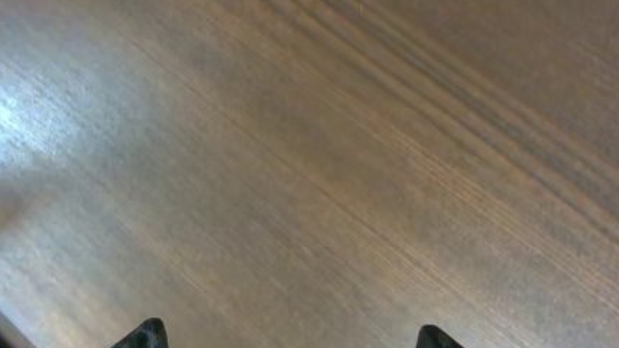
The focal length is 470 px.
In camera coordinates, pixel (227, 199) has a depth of thirty centimetres.
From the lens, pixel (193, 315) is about thirty-one centimetres away.
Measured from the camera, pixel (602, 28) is twenty-four centimetres away.
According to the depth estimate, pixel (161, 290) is thirty-one centimetres from the camera.
